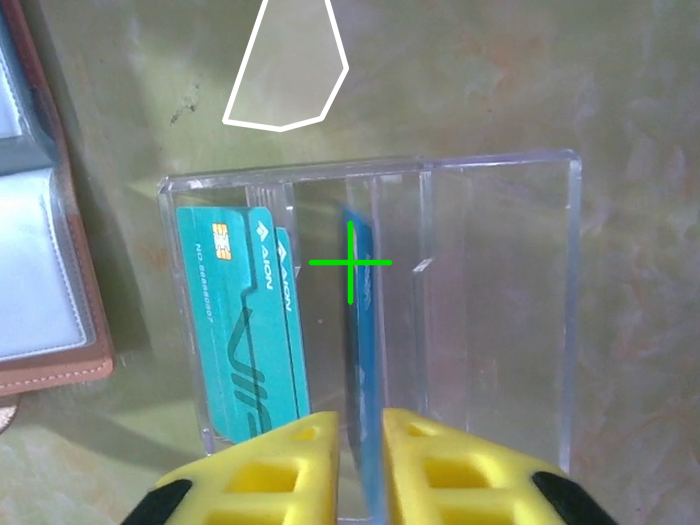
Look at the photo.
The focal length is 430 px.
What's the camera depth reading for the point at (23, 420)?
168 mm
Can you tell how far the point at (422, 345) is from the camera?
170 mm
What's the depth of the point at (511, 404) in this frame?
179 mm
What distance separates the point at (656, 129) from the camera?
157 mm
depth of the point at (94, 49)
140 mm
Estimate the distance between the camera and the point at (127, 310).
160 mm
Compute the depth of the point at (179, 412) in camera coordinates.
171 mm
